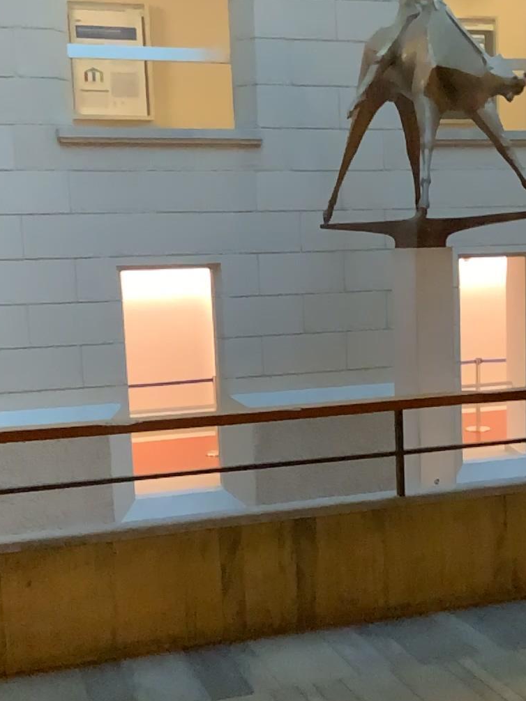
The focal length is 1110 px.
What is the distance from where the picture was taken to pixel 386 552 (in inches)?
185

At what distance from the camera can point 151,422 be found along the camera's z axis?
4542 millimetres

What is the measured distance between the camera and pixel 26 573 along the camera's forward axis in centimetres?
429

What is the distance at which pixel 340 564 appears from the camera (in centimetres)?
464

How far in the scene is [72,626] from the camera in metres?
4.34

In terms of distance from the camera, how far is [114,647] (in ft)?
14.4
